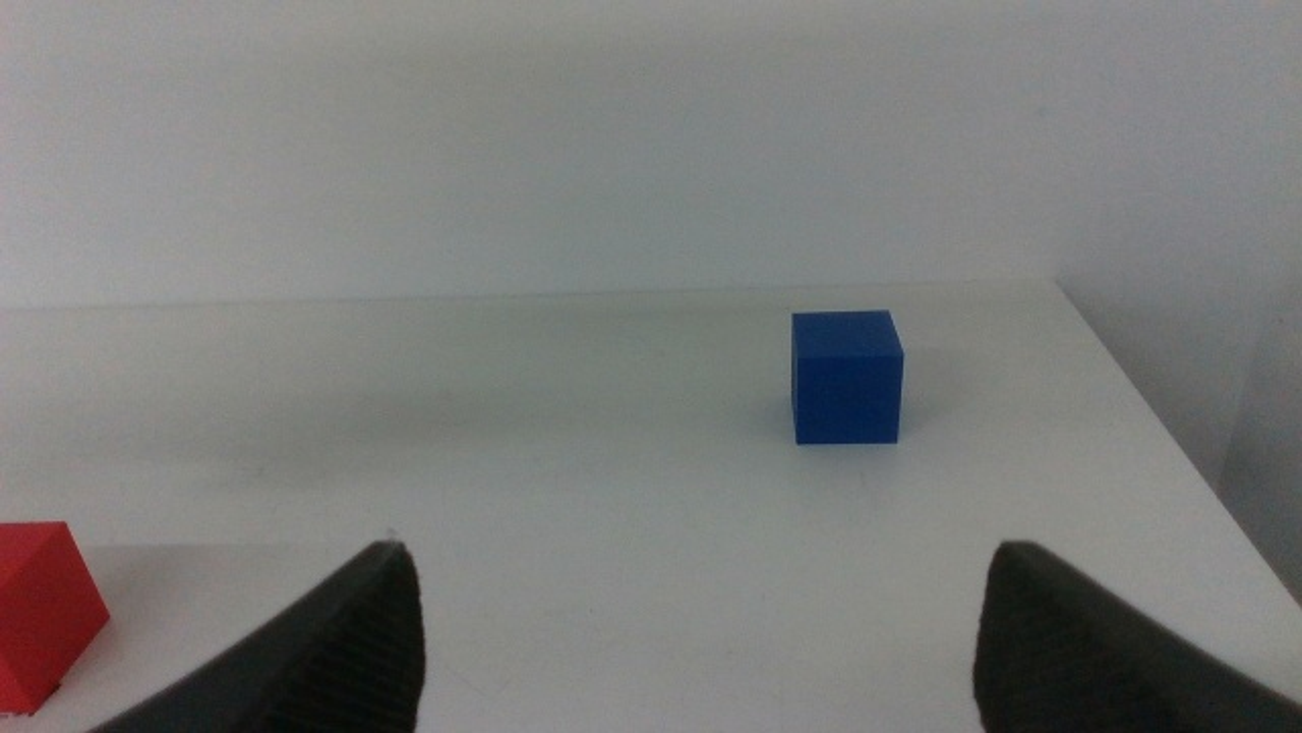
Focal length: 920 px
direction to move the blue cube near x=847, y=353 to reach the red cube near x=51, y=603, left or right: left
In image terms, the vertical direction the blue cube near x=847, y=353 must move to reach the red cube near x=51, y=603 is down.
